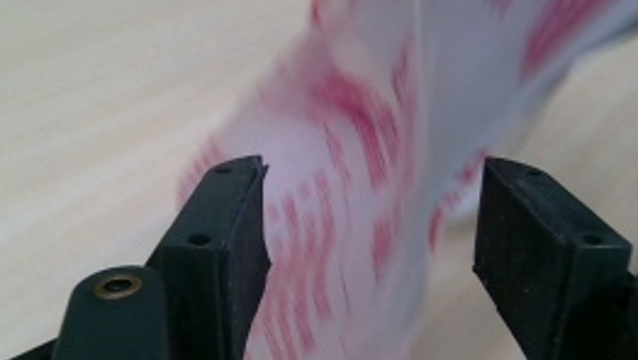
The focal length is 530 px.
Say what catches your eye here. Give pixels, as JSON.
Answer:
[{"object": "pouch", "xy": [395, 127]}]

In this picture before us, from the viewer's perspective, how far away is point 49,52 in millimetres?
273

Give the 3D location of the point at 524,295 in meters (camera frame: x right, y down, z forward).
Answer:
(0.034, 0.019, 0.085)

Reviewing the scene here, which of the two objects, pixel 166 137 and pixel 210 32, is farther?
pixel 210 32

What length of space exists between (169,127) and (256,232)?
0.538 ft

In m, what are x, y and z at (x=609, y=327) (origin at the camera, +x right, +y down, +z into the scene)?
(0.041, 0.021, 0.073)

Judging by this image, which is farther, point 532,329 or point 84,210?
point 84,210

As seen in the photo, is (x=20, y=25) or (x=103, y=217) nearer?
(x=103, y=217)

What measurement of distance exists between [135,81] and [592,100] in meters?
0.279

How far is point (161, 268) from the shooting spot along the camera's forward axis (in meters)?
0.079

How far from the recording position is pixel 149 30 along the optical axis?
0.302 metres

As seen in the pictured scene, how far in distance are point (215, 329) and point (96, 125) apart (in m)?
0.190

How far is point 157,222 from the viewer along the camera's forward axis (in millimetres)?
213

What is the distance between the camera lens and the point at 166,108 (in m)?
0.260

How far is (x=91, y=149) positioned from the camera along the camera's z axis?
23.3cm

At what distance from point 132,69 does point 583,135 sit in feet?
0.845

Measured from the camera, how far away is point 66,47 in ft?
0.909

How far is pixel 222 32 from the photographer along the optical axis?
1.026ft
